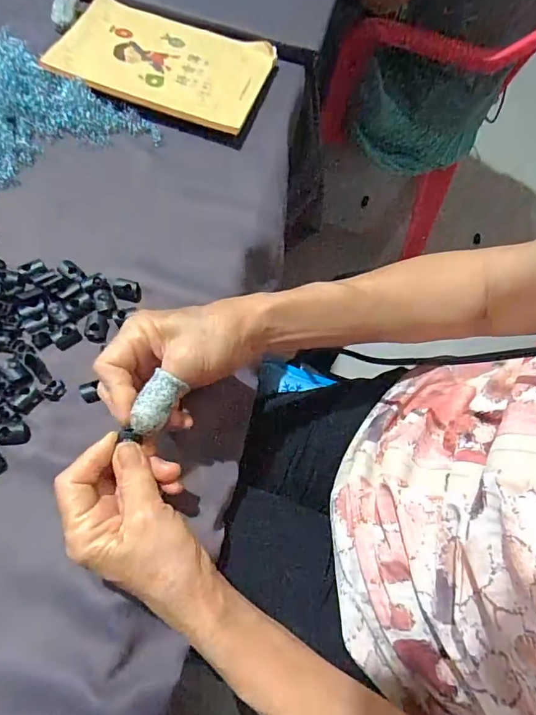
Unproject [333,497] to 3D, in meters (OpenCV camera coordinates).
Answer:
(0.057, 0.121, 0.374)

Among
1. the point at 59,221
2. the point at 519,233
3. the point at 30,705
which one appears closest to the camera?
the point at 30,705

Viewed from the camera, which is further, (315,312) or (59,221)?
(59,221)

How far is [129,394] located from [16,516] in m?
0.116

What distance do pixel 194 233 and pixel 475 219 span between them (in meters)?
1.168

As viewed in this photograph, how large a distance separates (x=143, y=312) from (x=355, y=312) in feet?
0.512

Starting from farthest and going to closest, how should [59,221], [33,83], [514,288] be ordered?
[33,83]
[59,221]
[514,288]

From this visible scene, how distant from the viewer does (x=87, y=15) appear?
0.519 meters

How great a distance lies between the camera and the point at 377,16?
0.622 meters

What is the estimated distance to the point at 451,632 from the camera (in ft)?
0.882

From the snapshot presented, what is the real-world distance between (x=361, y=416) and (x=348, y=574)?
14.9 centimetres

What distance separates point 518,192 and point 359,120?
0.812 meters

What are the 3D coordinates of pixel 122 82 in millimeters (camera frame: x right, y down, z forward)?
(-147, -280, 487)

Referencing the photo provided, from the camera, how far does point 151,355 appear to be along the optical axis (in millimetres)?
305

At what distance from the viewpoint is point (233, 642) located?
0.239 m

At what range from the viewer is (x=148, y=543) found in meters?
0.244

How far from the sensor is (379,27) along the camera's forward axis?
625mm

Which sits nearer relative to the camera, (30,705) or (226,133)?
(30,705)

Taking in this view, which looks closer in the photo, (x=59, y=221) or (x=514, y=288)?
(x=514, y=288)

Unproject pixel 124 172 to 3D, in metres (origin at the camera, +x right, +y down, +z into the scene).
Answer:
(-0.138, -0.178, 0.453)

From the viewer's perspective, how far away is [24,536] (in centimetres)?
29.8

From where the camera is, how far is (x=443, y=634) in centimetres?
27.1

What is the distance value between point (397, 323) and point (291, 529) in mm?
204
